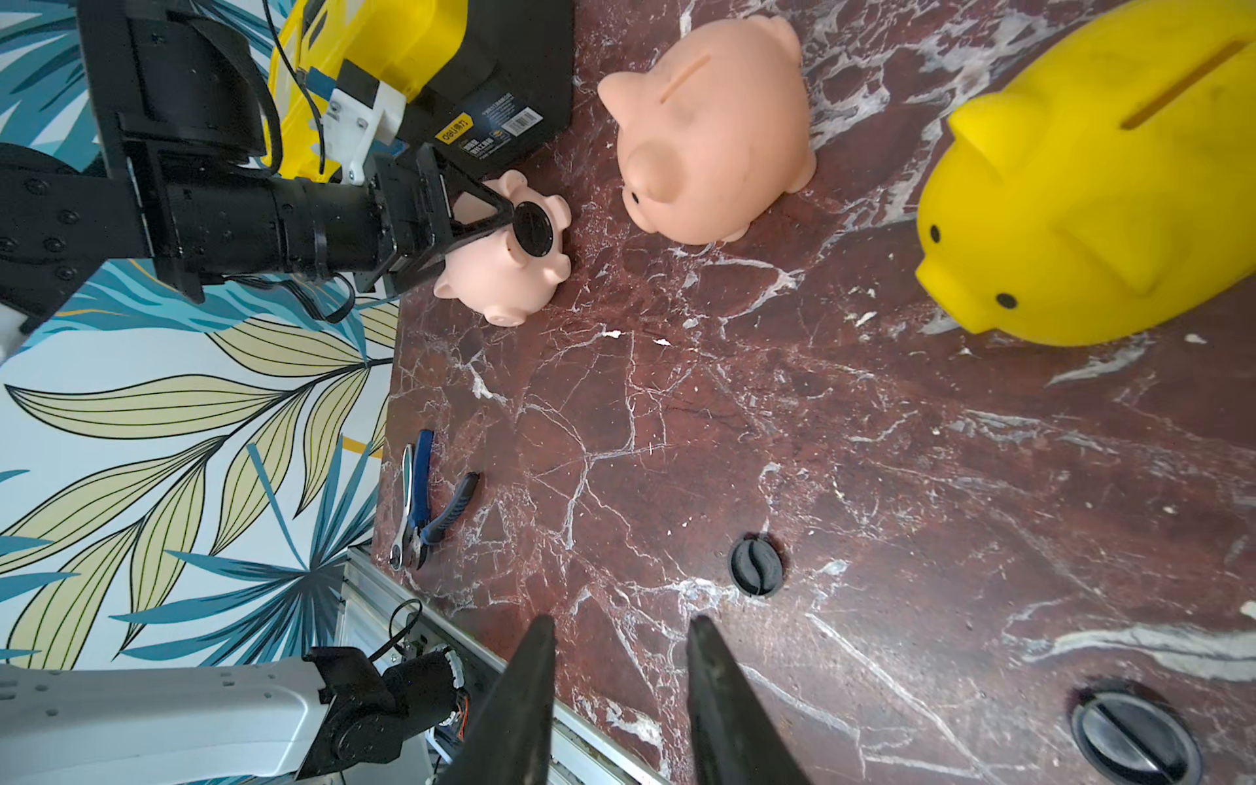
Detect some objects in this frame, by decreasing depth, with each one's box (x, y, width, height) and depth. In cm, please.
pliers: [389, 429, 91, 141]; 53.3 cm
yellow and black toolbox: [270, 0, 304, 181]; 38.2 cm
pink piggy bank: [598, 16, 218, 228]; 23.3 cm

